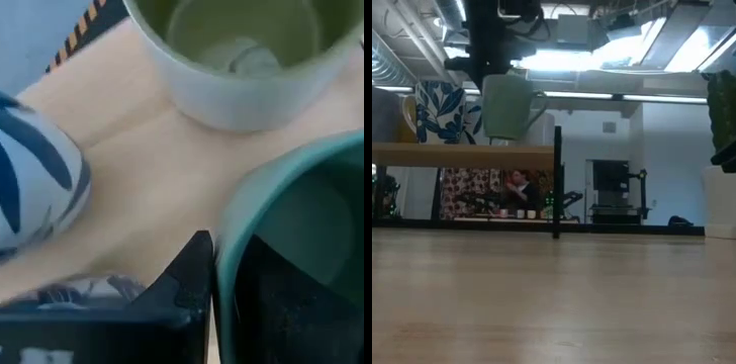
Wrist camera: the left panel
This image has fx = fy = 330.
Question: Tell me how far into the scene the pale green-lined mug at 248,51 sits, measured from the camera.
[A] 149.8 cm
[B] 76.1 cm
[C] 19.6 cm
[D] 38.6 cm
Answer: C

Question: For point 263,315 and point 69,95, which is farther from the camera?
[A] point 69,95
[B] point 263,315
Answer: A

Question: Estimate how far from the lens point 363,56 is.
[A] 18.6 cm
[B] 28.3 cm
Answer: A

Question: Estimate depth: point 346,111.
[A] 19.0 cm
[B] 37.4 cm
Answer: A

Question: What's the depth to point 93,75?
[A] 20.7 cm
[B] 72.1 cm
[C] 38.7 cm
Answer: A

